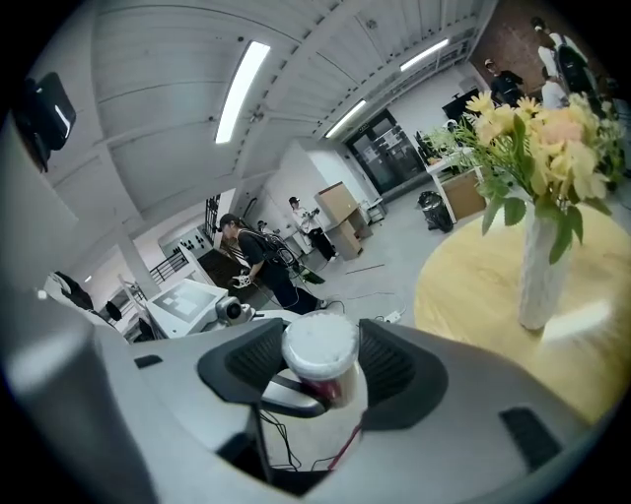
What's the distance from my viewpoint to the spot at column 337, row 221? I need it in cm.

241.7 cm

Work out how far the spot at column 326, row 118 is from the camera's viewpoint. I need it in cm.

299.6 cm

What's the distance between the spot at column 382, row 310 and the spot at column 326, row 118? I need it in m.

4.235 m

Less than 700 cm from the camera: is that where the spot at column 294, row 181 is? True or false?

True

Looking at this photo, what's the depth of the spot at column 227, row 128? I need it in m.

1.241 m

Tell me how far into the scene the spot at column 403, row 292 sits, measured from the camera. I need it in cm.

129.6 cm

